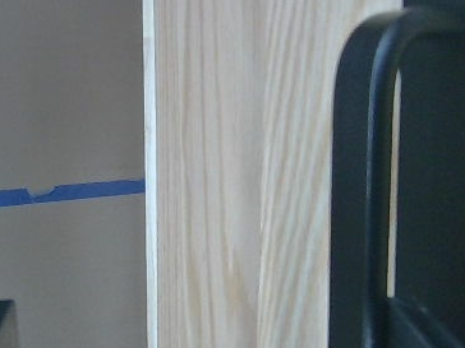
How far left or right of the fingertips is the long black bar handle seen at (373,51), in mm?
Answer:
Right: 38 mm.
